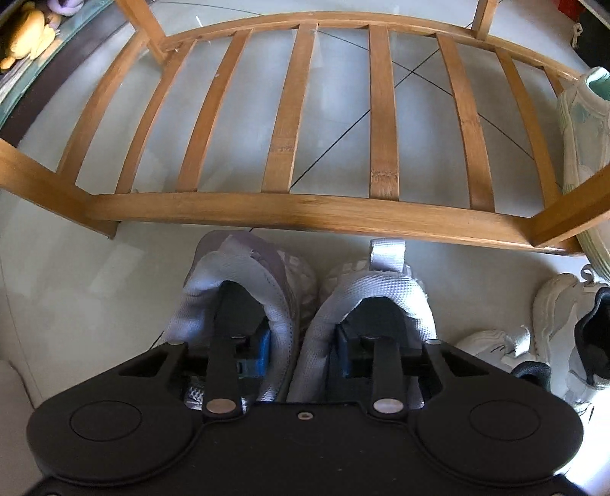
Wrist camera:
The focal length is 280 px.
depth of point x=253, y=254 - 11 centimetres.
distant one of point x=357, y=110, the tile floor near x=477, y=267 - Point x=357, y=110.
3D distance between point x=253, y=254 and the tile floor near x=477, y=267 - 16 centimetres.
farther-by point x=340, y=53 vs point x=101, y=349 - 3 centimetres.
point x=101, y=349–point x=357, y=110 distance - 31 centimetres.
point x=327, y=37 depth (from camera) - 24 centimetres.
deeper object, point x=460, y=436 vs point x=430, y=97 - Point x=430, y=97.
